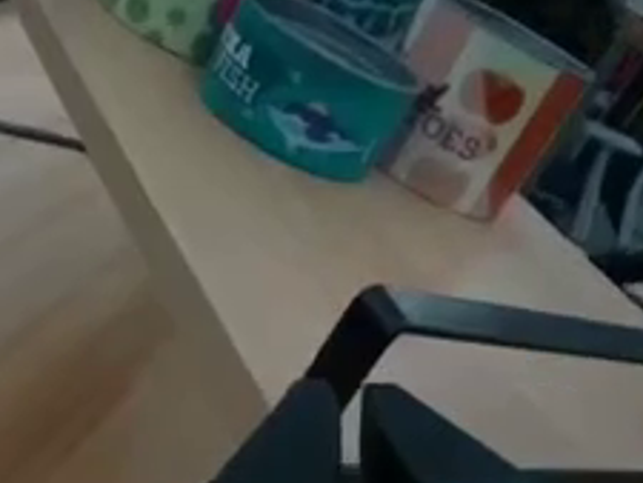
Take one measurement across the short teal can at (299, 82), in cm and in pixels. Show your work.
Physical span ≈ 5.8 cm
Edge pixels: (224, 35), (390, 140)
Span in pixels = √((390 − 224)² + (140 − 35)²) = 196 px
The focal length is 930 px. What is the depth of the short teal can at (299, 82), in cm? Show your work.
Distance = focal length × physical span / span in pixels = 930 × 5.8 / 196 = 27.5 cm
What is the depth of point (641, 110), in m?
3.37
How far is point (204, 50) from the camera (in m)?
0.30
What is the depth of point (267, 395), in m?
0.17
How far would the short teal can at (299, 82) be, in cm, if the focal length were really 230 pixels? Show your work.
Distance = focal length × physical span / span in pixels = 230 × 5.8 / 196 = 6.8 cm
